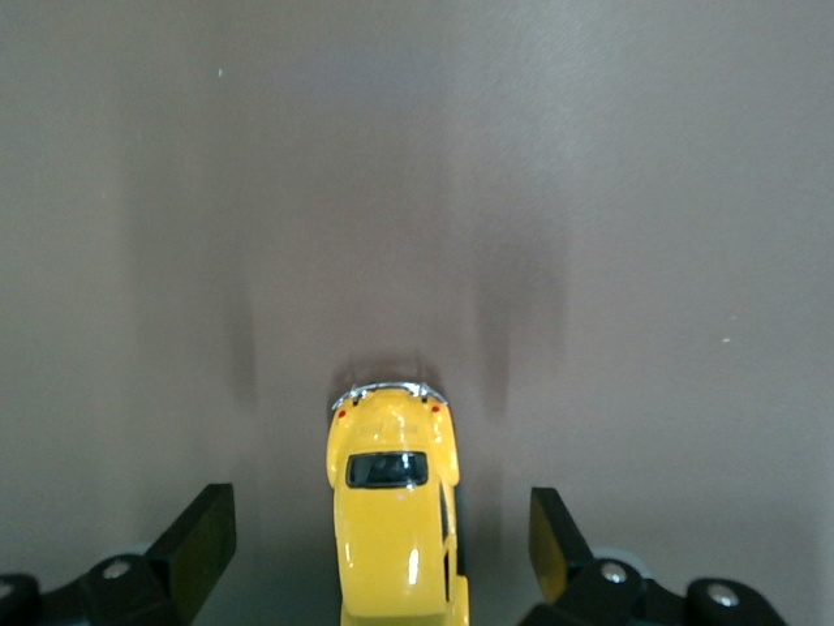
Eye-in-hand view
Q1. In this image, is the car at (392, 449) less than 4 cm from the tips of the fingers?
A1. yes

